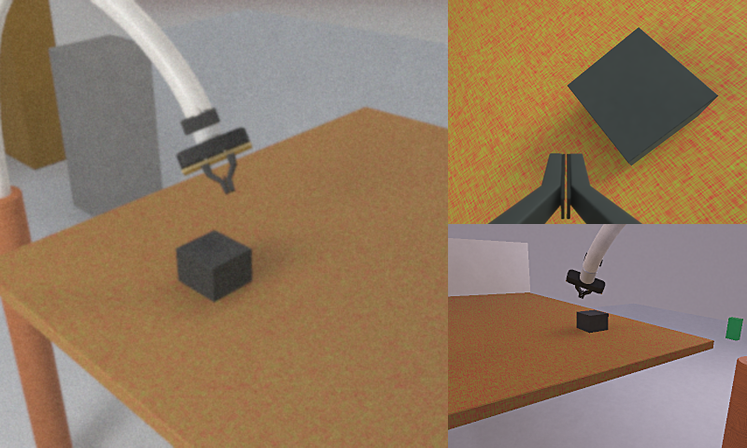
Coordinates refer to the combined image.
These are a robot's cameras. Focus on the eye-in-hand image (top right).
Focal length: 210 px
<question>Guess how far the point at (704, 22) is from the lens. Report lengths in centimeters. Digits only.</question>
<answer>26.2</answer>
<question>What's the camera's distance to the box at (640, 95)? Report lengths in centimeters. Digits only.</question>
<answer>18.5</answer>
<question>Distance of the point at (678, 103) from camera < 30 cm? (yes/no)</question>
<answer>yes</answer>
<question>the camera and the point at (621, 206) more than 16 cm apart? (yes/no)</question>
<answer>yes</answer>
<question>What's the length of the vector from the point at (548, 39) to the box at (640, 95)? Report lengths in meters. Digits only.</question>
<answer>0.182</answer>
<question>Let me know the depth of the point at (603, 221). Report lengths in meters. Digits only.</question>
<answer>0.078</answer>
